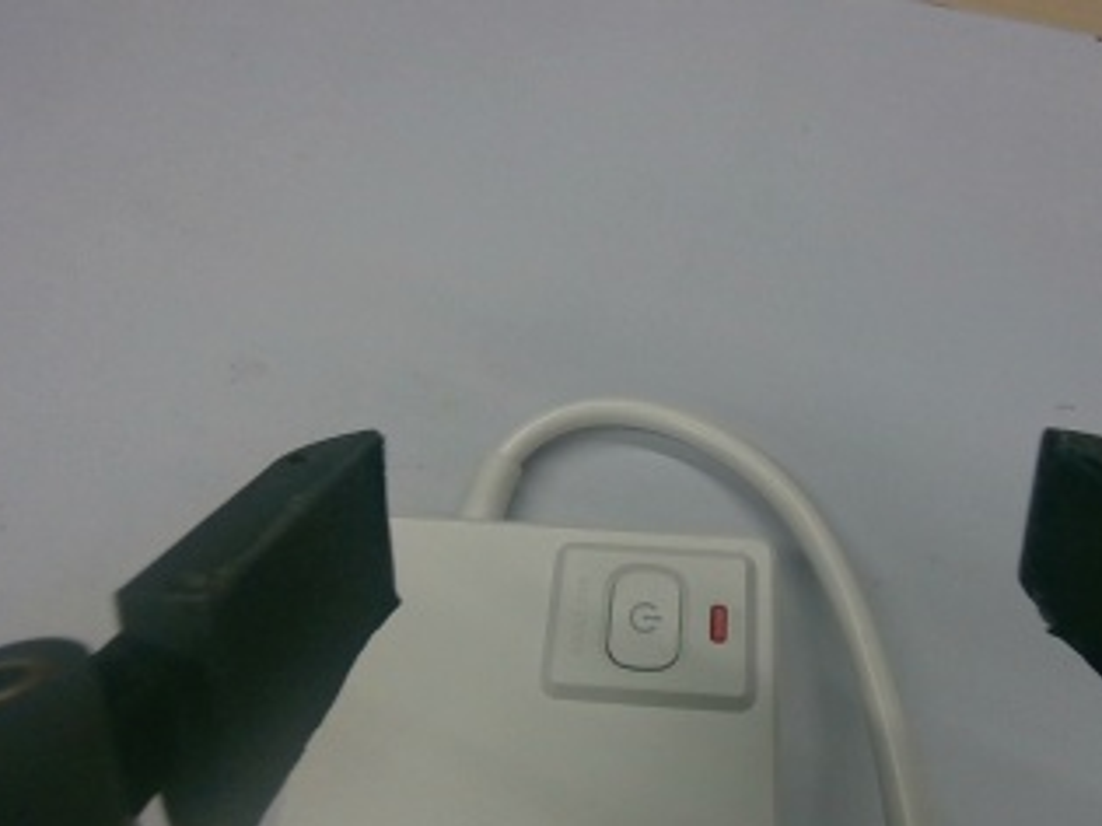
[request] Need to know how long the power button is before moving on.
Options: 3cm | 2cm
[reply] 2cm
